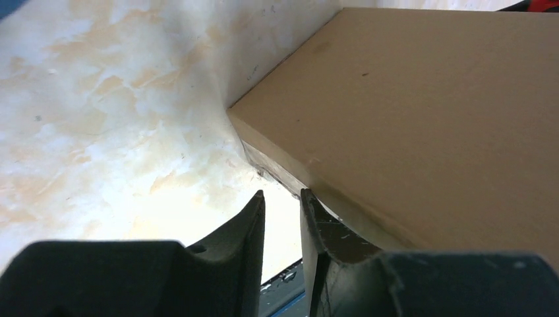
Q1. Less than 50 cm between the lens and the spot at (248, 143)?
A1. Yes.

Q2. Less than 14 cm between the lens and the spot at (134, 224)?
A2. No.

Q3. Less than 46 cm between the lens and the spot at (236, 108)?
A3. Yes.

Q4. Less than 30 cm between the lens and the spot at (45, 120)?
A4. Yes.

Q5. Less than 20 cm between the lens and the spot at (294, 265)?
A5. No.

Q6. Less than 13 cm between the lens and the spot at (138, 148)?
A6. No.

